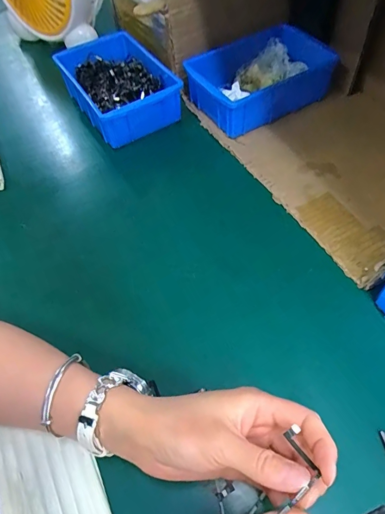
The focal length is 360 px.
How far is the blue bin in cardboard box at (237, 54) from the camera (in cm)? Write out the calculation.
Opposite edges: (195, 105), (335, 51)
Real size ≈ 23.1 cm
Apparent size = √((335 - 195)² + (105 - 51)²) = 150 px
Distance = focal length · real size / apparent size = 360 · 23.1 / 150 = 55.4 cm
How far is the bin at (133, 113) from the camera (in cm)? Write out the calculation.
Opposite edges: (101, 36), (145, 136)
Real size ≈ 17.1 cm
Apparent size = √((145 - 101)² + (136 - 36)²) = 109 px
Distance = focal length · real size / apparent size = 360 · 17.1 / 109 = 56.5 cm
